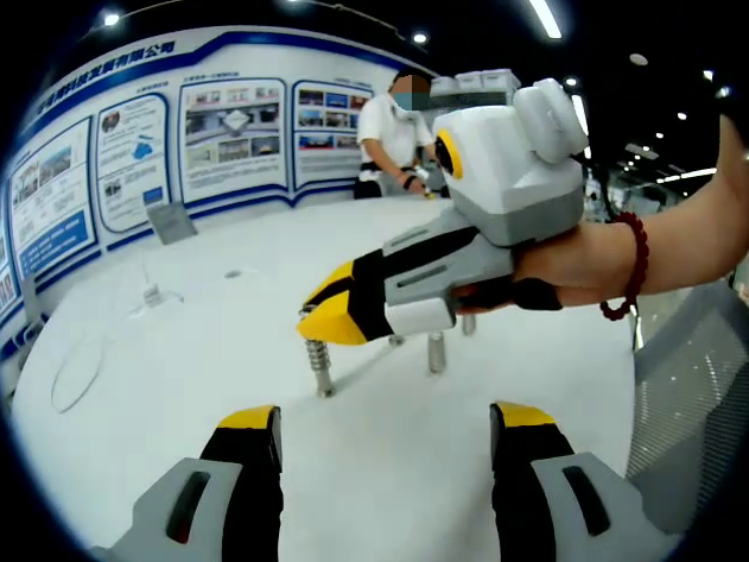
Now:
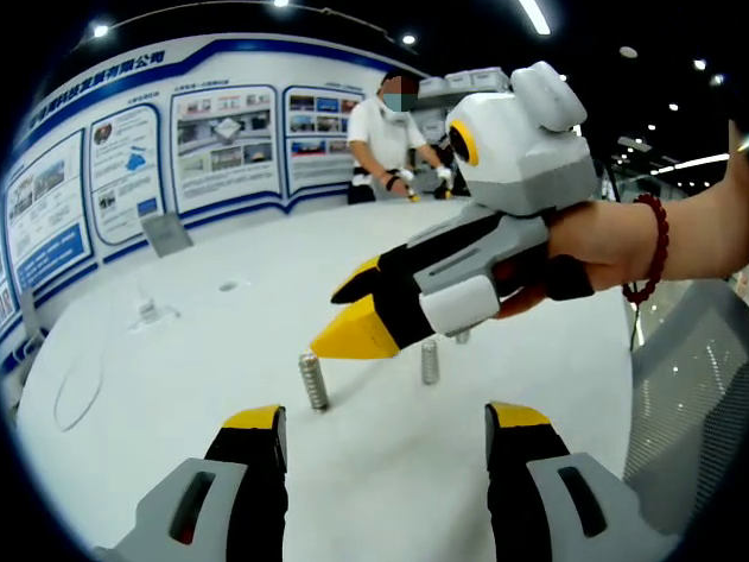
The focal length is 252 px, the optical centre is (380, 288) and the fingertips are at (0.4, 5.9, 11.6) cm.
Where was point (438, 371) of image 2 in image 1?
[444, 360]
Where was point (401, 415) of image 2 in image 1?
[405, 403]
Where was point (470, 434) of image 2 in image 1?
[473, 425]
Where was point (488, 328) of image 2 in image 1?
[493, 320]
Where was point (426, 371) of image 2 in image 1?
[433, 360]
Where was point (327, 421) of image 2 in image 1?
[329, 406]
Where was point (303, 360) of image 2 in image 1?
[311, 345]
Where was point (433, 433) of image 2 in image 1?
[437, 422]
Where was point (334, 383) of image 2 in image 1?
[338, 369]
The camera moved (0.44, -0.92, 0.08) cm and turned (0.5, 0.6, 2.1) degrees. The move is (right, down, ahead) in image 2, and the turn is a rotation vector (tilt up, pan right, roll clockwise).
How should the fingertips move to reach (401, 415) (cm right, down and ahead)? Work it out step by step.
In image 1: (405, 403)
Lens distortion: too large to triangulate
Depth ≈ 18.7 cm
Right of the camera ≈ 1.7 cm
Down from the camera ≈ 10.3 cm
Offset = (right, down, depth) − fingertips = (1.7, 10.3, 18.7) − (0.4, 5.9, 11.6) = (1.3, 4.4, 7.1) cm
Would the fingertips close on that exact spot? no
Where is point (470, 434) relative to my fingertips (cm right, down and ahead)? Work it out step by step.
In image 1: (473, 425)
Lens distortion: too large to triangulate
Depth ≈ 16.3 cm
Right of the camera ≈ 7.0 cm
Down from the camera ≈ 11.3 cm
Offset = (right, down, depth) − fingertips = (7.0, 11.3, 16.3) − (0.4, 5.9, 11.6) = (6.6, 5.4, 4.7) cm
Would the fingertips close on that exact spot? no
